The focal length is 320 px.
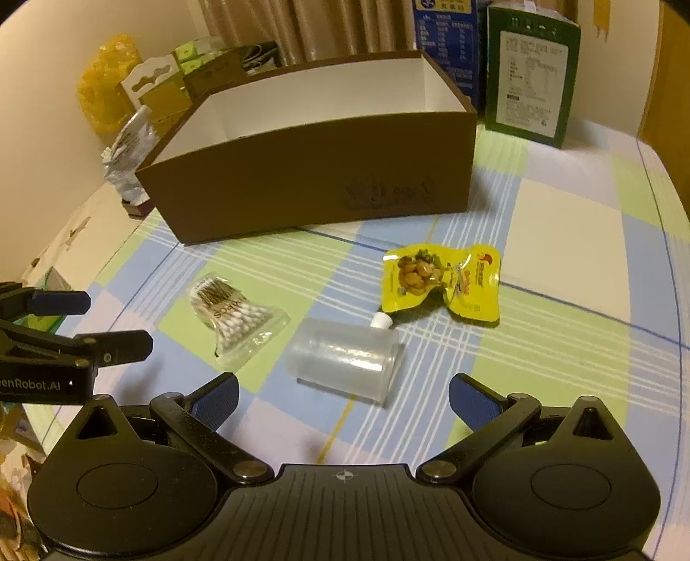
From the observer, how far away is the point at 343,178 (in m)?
0.280

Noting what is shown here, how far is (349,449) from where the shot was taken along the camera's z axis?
202mm

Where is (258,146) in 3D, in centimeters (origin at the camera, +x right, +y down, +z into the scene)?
(-7.3, -13.0, 24.8)

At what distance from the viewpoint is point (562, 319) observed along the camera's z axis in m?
0.227

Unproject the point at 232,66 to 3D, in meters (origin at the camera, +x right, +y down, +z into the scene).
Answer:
(-0.453, -0.938, 1.001)

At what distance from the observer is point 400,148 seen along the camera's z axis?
25.1 centimetres

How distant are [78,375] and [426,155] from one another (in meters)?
0.285

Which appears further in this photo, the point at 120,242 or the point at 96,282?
the point at 120,242

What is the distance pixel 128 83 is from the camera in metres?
0.891

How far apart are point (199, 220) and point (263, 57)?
4.202 ft

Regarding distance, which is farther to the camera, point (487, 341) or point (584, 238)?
point (584, 238)

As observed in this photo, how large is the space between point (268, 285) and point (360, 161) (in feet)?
0.466

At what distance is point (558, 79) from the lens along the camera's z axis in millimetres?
273

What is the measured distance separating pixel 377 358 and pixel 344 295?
83mm

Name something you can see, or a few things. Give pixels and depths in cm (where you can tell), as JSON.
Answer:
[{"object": "brown cardboard box", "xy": [311, 181], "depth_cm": 28.4}, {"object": "clear plastic bottle", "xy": [345, 358]}, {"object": "yellow snack pouch", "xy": [444, 281], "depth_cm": 25.0}, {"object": "blue carton", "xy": [444, 43], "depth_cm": 32.2}, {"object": "green carton", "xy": [535, 74], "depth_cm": 28.6}]

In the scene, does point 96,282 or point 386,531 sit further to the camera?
point 96,282

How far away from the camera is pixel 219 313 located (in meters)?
0.257

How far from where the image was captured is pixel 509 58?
28.8 cm
